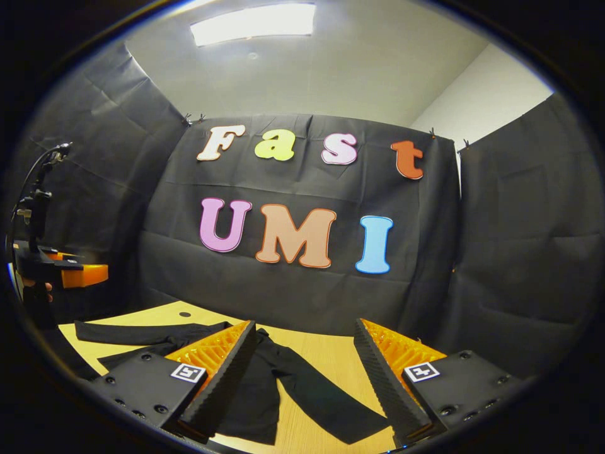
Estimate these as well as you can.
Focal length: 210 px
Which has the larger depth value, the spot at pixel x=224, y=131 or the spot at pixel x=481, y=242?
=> the spot at pixel x=224, y=131
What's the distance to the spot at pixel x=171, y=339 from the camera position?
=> 17.6 in
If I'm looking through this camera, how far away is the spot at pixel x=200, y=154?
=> 46.2 in
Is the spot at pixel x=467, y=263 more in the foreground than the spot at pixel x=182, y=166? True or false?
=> true
